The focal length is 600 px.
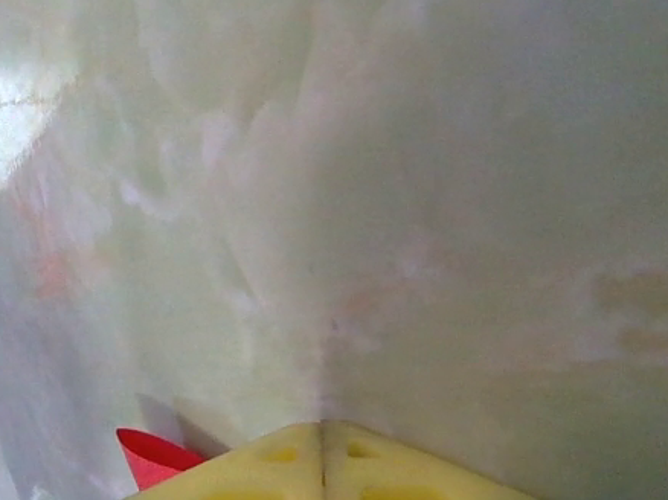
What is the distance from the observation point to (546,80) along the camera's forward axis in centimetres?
5.2

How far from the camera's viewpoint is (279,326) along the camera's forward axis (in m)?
0.096

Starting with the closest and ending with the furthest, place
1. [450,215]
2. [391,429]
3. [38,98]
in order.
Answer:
1. [450,215]
2. [391,429]
3. [38,98]

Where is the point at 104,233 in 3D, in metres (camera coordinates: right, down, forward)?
(-0.052, -0.004, 0.132)

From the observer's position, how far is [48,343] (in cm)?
19.7

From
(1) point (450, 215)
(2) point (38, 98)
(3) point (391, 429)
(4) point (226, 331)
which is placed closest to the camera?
(1) point (450, 215)

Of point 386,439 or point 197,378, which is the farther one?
point 197,378

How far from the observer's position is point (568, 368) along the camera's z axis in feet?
0.203

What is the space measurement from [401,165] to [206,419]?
0.084 meters

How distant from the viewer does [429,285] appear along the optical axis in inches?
2.79

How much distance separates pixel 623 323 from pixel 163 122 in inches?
2.97

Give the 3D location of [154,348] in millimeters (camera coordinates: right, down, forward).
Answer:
(-41, 22, 134)

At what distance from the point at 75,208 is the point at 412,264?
9.9 cm

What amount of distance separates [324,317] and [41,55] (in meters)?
0.088

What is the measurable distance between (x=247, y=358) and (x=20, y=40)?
8.9cm

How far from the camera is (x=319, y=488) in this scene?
0.232 ft

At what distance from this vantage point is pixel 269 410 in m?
0.108

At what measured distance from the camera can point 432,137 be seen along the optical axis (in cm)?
6.3

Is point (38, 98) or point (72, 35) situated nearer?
point (72, 35)

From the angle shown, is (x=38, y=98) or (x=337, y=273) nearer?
(x=337, y=273)

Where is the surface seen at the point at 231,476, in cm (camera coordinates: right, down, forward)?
(-1.3, 2.8, 7.4)

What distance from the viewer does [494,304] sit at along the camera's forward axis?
0.214ft
